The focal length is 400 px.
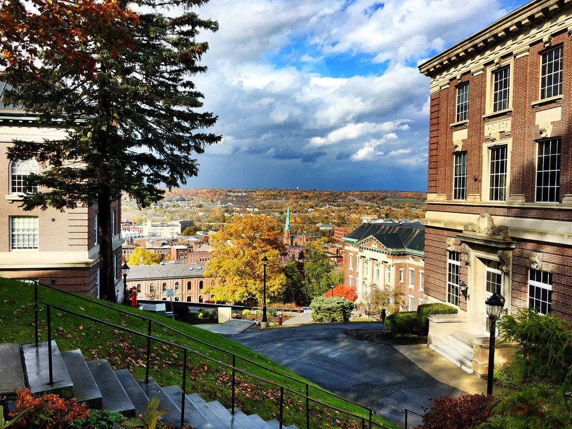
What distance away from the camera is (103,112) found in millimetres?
17141

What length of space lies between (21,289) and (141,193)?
5.49 m

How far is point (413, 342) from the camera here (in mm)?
20344

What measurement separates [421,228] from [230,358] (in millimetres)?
52388

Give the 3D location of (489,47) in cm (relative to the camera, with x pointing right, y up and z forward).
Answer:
(887, 727, 1759)

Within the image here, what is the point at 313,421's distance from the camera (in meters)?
9.59

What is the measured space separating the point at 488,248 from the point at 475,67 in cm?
825

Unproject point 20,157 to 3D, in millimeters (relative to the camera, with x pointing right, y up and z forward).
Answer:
(-11091, 2396, 16891)

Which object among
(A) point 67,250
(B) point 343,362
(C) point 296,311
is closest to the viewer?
(B) point 343,362

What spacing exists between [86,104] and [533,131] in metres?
18.4

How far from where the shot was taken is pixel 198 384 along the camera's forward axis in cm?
909

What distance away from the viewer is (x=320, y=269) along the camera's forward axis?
7725 centimetres

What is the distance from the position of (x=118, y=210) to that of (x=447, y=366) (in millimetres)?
31255

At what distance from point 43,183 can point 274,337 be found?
13524 millimetres

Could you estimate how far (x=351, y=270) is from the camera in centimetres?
6244

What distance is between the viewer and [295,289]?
210 feet

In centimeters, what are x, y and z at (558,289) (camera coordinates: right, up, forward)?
(949, -259, 1404)

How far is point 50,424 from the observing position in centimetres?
432

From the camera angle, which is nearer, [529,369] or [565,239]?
[529,369]

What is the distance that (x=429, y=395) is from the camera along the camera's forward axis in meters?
14.0

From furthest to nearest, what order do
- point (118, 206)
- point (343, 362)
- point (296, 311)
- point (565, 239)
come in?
point (296, 311) → point (118, 206) → point (343, 362) → point (565, 239)

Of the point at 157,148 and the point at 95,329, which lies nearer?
the point at 95,329
